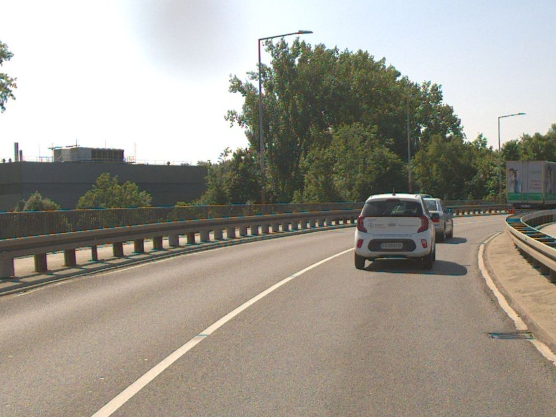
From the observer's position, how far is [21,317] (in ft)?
38.5

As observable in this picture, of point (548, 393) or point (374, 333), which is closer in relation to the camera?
point (548, 393)

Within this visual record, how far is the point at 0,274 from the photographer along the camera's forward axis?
1573 cm

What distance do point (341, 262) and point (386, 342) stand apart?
35.2 feet

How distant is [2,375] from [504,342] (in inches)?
194

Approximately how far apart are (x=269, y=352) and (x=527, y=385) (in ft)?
8.53

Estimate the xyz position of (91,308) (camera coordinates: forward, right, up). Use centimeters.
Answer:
(1224, -246, -126)

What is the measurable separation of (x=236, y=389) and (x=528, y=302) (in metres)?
6.22

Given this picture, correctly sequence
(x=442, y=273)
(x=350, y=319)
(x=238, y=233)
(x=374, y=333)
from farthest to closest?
(x=238, y=233)
(x=442, y=273)
(x=350, y=319)
(x=374, y=333)

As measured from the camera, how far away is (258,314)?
1153 cm

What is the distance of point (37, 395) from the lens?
7094 mm

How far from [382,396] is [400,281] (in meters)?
9.01

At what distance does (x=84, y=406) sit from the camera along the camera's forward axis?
6.67 metres

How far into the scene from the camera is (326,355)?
8666 millimetres

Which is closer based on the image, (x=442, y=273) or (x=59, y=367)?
(x=59, y=367)

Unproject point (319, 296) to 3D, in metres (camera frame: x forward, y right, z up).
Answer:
(13.63, 0.62, -1.26)

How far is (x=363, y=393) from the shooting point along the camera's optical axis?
6.96 metres

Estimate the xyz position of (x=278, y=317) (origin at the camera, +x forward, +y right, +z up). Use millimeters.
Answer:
(11183, 2, -1281)

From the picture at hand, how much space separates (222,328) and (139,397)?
3.44m

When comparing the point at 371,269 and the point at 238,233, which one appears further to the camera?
the point at 238,233

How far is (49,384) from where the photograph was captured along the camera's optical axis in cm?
750

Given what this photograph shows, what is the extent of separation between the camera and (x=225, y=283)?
1555 centimetres

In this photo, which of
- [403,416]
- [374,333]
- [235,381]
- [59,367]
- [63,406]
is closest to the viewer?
[403,416]
